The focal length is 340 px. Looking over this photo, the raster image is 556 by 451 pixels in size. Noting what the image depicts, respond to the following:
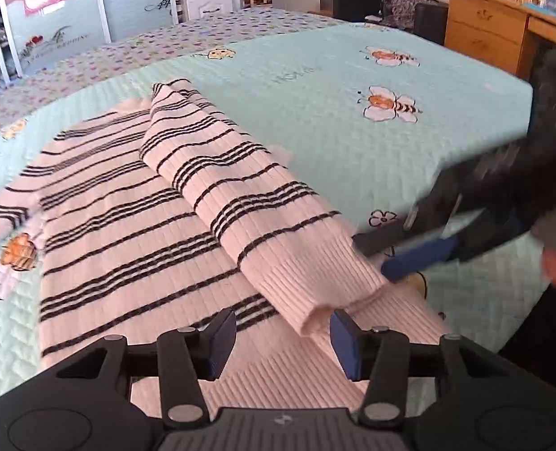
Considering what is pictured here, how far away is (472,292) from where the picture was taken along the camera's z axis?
233 millimetres

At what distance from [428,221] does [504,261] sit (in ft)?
0.476

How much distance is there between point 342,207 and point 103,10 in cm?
234.9

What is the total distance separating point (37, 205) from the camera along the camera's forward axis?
353mm

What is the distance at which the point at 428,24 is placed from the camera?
1.219 metres

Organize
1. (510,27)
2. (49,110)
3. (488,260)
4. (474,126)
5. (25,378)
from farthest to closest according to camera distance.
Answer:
(510,27) > (49,110) > (474,126) > (488,260) > (25,378)

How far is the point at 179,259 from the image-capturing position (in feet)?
0.874

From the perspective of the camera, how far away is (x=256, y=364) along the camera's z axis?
0.195 metres

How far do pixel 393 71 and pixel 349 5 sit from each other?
1.388 meters

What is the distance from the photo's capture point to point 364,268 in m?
0.223

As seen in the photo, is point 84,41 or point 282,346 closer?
point 282,346

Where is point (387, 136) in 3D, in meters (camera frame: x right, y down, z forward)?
(0.145, -0.119, 0.415)

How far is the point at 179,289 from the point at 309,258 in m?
0.102

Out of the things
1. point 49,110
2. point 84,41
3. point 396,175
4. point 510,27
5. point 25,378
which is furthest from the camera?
point 84,41

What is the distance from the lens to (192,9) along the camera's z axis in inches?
78.76

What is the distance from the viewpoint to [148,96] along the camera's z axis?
1.980 feet

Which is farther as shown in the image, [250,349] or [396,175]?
[396,175]

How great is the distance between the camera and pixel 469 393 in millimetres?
58

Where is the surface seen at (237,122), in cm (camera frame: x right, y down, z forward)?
(-5.9, -15.0, 46.6)

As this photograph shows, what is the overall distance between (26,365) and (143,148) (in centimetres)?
28.2

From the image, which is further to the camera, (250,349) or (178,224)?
(178,224)

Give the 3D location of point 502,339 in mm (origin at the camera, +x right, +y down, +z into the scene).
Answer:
(171, 86, 201)

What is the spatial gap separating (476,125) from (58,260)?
1.913ft
